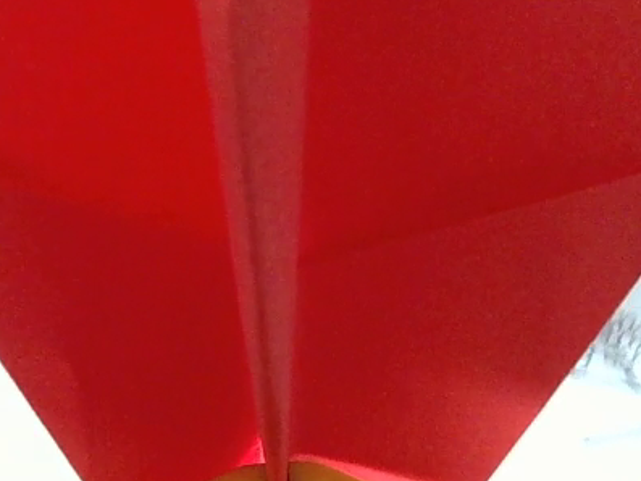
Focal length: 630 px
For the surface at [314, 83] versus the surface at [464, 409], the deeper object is the surface at [464, 409].
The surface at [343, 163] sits 80 mm from the camera.
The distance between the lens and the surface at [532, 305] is 91 mm.
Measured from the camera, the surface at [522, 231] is 85 mm away.
